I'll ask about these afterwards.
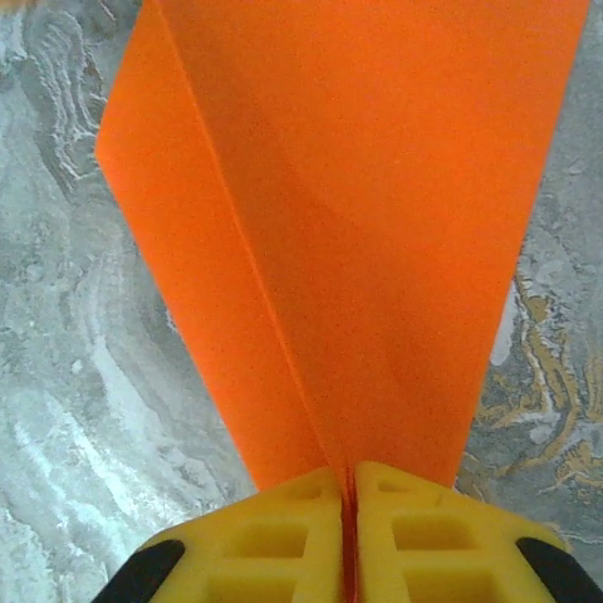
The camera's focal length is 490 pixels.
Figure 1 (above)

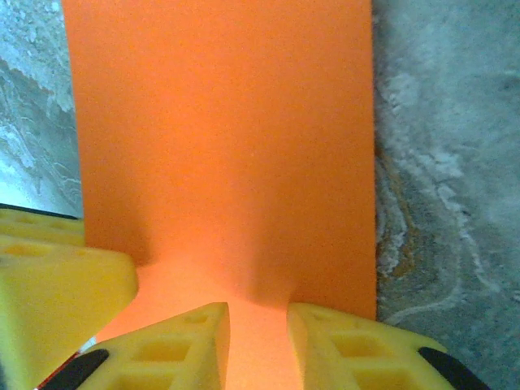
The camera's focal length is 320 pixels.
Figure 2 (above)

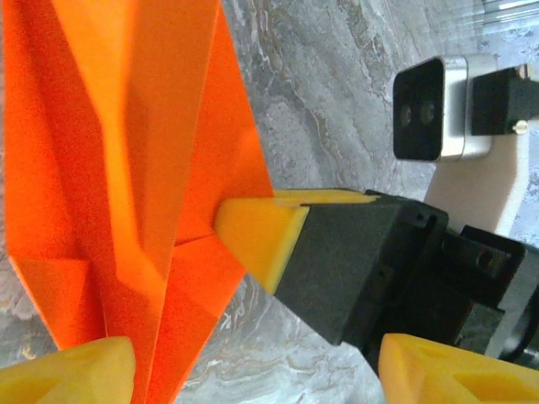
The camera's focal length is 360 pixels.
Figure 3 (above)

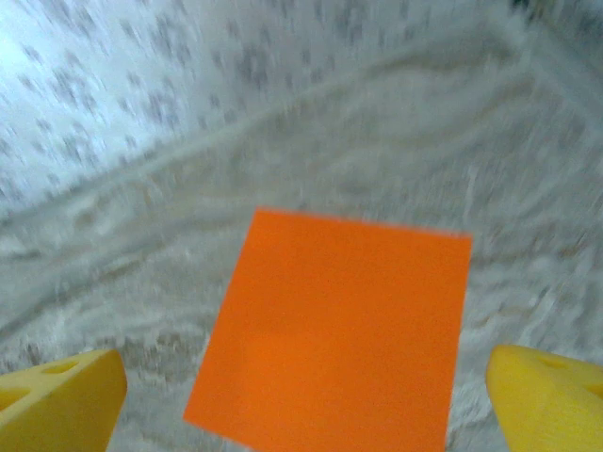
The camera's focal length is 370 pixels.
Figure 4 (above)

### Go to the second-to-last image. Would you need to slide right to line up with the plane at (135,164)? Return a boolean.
false

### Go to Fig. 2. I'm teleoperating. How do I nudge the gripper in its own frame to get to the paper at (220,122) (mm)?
11 mm to the left, 54 mm up and 11 mm forward from the fingertips.

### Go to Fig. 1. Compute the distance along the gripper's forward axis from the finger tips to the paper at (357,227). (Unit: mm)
Something like 32 mm.

